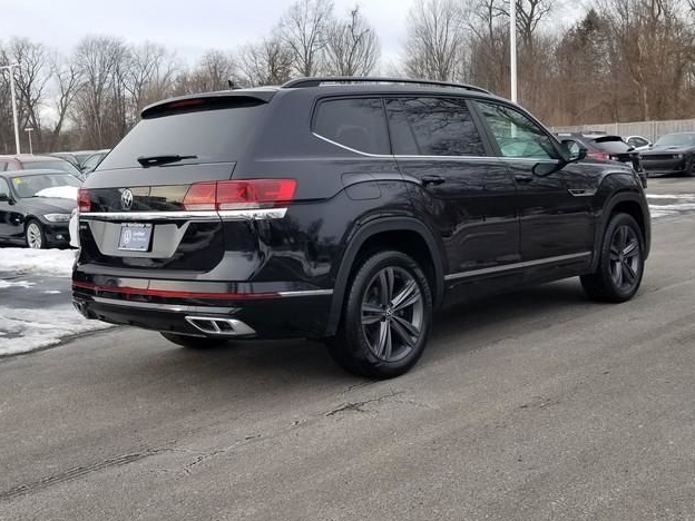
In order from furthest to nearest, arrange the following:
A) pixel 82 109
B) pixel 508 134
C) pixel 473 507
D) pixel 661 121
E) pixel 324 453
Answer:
pixel 82 109
pixel 661 121
pixel 508 134
pixel 324 453
pixel 473 507

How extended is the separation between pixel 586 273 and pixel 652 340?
3.48 feet

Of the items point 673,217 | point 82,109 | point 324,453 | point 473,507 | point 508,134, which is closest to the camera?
point 473,507

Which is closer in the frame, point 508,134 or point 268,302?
point 268,302

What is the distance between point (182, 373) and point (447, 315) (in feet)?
8.01

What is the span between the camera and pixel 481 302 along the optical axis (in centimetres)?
714

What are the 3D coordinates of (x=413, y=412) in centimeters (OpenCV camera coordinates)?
(36, 82, 424)

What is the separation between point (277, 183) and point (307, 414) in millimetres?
1272

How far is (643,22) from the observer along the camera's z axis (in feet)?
159

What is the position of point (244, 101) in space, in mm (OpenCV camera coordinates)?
(-609, -938, 4617)

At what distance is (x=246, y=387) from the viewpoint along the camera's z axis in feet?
15.9

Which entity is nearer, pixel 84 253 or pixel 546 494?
pixel 546 494

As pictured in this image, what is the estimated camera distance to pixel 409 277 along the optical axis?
4920mm

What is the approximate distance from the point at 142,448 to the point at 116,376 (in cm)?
145

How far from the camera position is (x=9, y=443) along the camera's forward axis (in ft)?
13.3

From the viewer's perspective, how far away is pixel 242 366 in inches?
209

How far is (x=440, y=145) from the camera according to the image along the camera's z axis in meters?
5.28

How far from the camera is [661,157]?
25.5m

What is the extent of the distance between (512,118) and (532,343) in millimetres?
1754

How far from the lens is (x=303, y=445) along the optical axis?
12.6ft

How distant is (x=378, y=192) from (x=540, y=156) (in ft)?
6.50

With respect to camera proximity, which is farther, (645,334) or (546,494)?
(645,334)

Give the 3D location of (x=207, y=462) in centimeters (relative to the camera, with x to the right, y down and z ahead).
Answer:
(-66, 95, 368)
